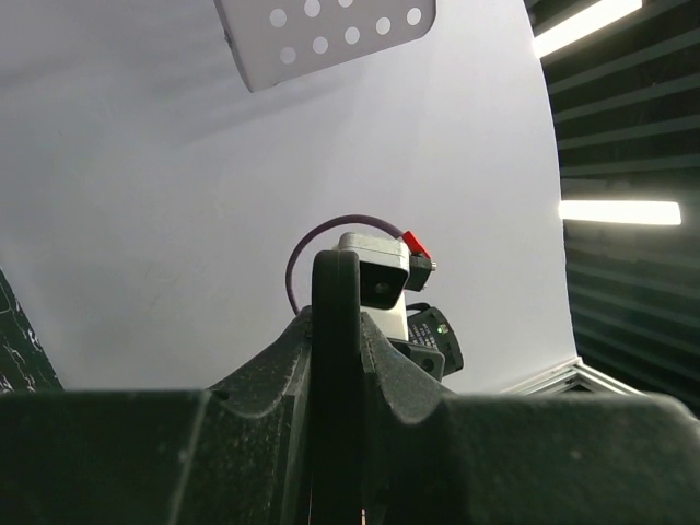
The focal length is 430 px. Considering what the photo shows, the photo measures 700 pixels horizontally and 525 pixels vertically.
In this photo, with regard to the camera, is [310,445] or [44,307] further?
[44,307]

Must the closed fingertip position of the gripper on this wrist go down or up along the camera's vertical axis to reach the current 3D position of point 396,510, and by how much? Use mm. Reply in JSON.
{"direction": "down", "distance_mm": 17}

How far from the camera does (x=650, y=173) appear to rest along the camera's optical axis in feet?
6.604

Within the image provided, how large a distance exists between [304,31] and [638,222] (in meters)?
2.125

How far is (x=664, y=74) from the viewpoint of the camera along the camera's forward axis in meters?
1.798

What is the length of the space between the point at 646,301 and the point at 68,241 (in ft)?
8.649

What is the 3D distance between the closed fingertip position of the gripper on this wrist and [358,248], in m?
0.105

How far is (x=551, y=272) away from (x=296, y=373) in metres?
0.882

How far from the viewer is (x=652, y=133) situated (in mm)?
1935

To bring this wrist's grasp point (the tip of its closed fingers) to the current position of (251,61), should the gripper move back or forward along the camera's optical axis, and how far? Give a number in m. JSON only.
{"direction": "forward", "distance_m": 0.372}

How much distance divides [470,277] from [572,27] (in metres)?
1.892

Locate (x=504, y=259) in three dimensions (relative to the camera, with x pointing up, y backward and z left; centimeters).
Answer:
(1.2, -82.7, -31.5)

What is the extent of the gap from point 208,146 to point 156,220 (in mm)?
148

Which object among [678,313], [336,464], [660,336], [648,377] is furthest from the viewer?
[648,377]

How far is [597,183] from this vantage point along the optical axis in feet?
7.605

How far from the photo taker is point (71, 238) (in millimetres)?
681

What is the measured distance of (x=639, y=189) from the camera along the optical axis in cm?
209.9

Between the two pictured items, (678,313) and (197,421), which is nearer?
(197,421)

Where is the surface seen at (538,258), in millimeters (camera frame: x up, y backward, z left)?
(14, -842, -388)

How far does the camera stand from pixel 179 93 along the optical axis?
67.8 cm

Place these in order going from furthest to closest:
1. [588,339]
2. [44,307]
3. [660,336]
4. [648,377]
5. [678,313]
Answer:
[588,339] > [648,377] > [660,336] > [678,313] > [44,307]

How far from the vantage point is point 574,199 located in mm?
2463

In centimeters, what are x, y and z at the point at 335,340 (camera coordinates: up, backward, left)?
(-1.9, -10.7, 0.2)

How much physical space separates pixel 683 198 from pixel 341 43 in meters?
2.064

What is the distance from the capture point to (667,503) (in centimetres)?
2.9

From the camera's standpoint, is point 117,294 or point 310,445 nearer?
point 310,445

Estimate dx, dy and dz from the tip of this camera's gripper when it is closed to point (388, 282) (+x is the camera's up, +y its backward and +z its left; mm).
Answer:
(8, -108, -30)
